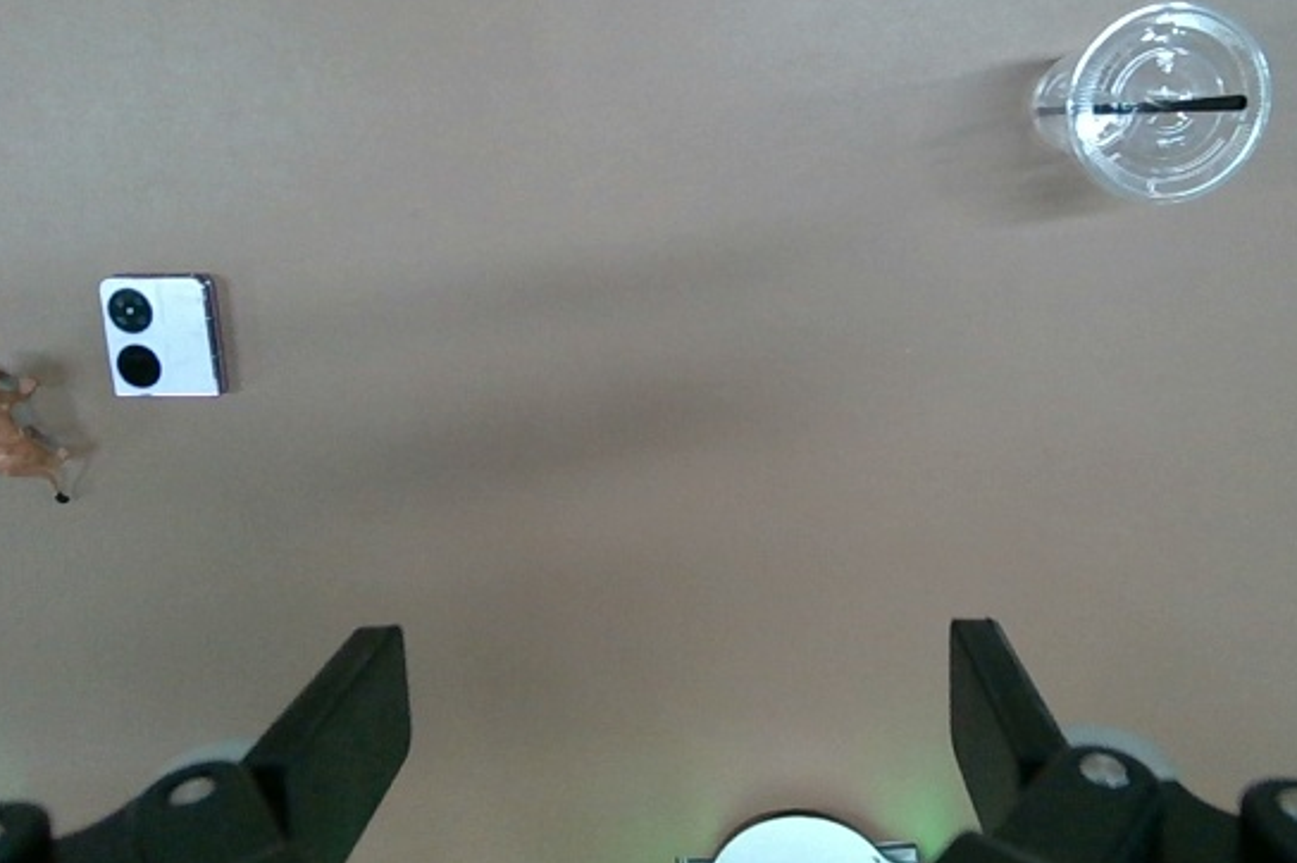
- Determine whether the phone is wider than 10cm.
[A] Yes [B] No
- [B]
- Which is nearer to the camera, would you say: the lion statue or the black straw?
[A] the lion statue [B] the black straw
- [B]
